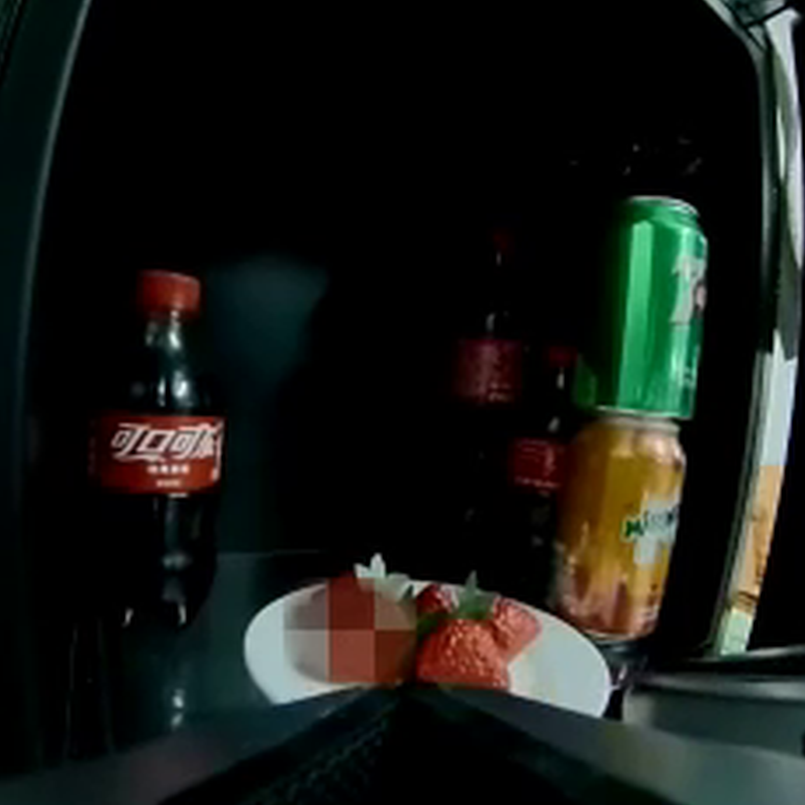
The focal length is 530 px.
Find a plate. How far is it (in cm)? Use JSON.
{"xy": [565, 673], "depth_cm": 19.6}
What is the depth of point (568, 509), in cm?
27.2
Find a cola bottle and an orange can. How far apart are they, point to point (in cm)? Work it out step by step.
Cola bottle: pixel (159, 432), depth ≈ 20.6 cm
Orange can: pixel (610, 544), depth ≈ 25.2 cm
Difference across the image ≈ 21.5 cm
Depth difference = 25.2 - 20.6 = 4.6 cm
Distance = √(difference across the image² + depth difference²) = √(21.5² + 4.6²) = 22.0 cm
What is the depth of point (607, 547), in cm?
25.2
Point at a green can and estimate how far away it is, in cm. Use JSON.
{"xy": [656, 250], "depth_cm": 23.4}
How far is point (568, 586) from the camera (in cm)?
26.7
